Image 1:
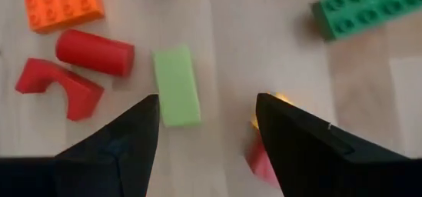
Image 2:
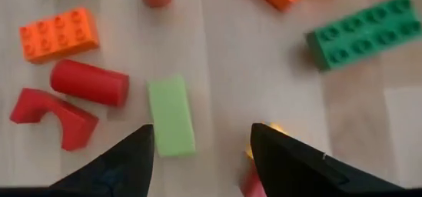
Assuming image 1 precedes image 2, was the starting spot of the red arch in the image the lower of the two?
no
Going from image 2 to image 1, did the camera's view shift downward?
yes
